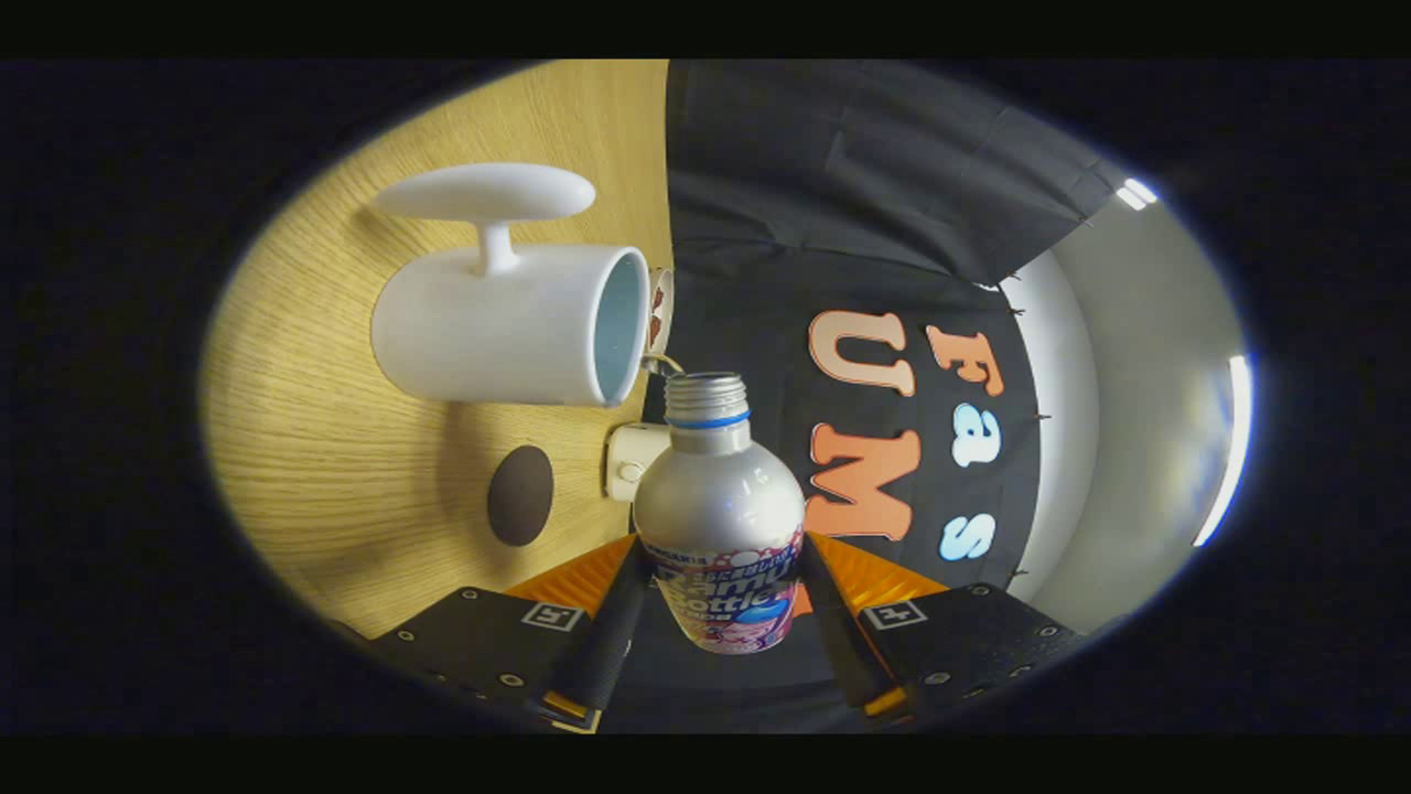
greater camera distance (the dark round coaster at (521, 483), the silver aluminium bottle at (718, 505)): dark round coaster
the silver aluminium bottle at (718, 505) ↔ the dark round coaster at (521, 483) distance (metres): 0.245
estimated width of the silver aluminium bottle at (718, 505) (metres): 0.060
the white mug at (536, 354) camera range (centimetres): 10.4
